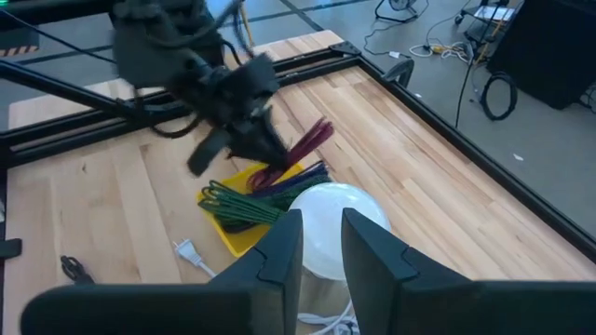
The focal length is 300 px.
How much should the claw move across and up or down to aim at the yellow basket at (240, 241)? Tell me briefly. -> I'd say 8.9 cm left and 18.7 cm down.
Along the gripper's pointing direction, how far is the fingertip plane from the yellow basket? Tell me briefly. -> Looks like 26.3 cm.
